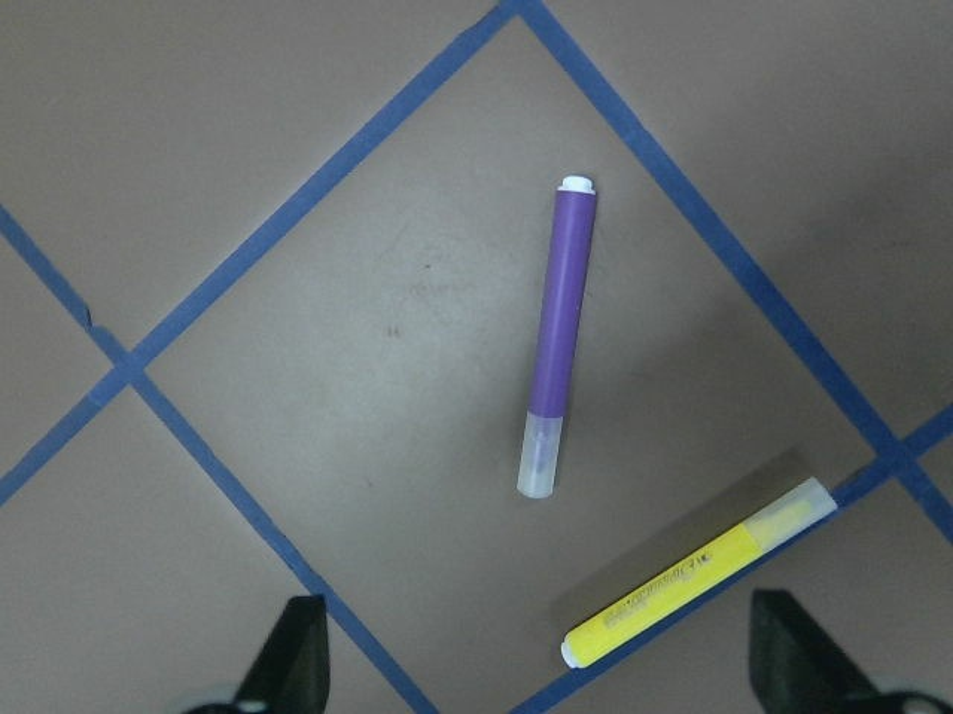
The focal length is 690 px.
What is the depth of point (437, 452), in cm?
31.0
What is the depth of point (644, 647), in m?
0.312
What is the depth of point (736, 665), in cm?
30.8
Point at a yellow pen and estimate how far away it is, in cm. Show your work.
Position in the image: (806, 505)
Opposite edges: (563, 657), (827, 491)
Size in the image = √((827 − 563)² + (657 − 491)²) = 312 px
True size ≈ 13.3 cm
Depth = focal length × true size ÷ size in the image = 690 × 13.3 ÷ 312 = 29.4 cm
